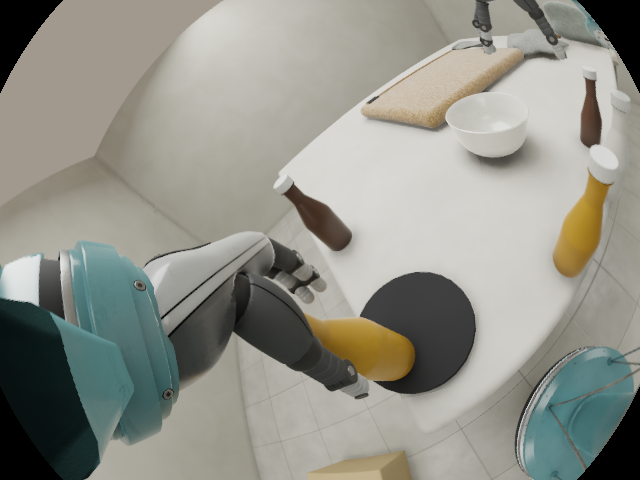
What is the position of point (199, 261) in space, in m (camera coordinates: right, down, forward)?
(-0.043, 0.008, 0.067)

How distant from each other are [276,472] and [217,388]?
2.388 ft

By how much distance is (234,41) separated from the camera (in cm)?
128.1

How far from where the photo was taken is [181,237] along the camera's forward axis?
2023mm

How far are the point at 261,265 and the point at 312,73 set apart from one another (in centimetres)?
233.7

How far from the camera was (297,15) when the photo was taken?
4.172 ft

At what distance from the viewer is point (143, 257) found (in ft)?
4.515

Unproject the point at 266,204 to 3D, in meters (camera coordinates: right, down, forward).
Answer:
(-0.605, -0.402, 2.325)

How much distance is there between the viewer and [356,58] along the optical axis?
1.696m

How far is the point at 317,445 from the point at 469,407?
1.090m

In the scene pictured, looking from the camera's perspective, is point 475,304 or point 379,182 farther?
point 379,182

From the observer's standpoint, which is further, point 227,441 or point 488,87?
point 227,441

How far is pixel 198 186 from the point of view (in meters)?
1.958

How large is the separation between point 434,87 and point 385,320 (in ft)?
2.321

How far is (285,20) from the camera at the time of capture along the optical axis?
1281 millimetres

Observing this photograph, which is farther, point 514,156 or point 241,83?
point 241,83

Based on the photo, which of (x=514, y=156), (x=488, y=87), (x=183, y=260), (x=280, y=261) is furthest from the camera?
(x=488, y=87)

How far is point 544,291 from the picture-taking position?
15.3cm

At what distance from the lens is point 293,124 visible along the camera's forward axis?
1950 mm

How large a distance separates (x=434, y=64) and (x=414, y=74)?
124mm

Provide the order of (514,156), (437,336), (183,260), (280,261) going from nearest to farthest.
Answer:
(183,260)
(280,261)
(437,336)
(514,156)

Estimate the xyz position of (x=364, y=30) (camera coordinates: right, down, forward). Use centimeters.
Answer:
(49.8, -234.3, 150.4)

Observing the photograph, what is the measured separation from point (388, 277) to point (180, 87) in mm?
2361
